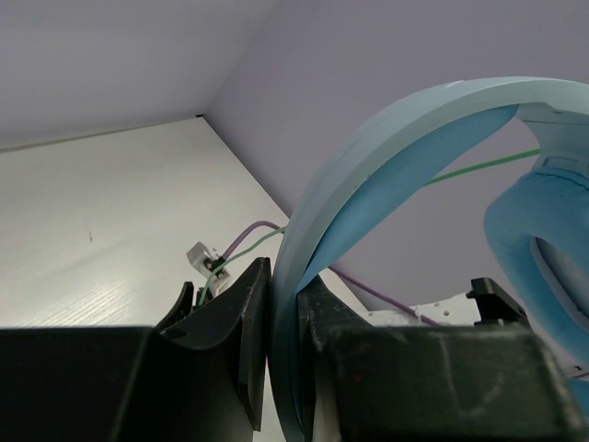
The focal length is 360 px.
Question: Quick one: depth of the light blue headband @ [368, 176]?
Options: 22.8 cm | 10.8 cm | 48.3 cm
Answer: 10.8 cm

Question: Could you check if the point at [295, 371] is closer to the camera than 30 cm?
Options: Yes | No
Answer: Yes

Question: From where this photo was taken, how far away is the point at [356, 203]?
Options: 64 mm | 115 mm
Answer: 115 mm

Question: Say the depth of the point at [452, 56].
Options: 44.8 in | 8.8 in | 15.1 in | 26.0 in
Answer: 26.0 in

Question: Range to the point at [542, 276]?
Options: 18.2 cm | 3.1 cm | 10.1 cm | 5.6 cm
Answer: 18.2 cm

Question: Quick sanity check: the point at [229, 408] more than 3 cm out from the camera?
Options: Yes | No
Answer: Yes

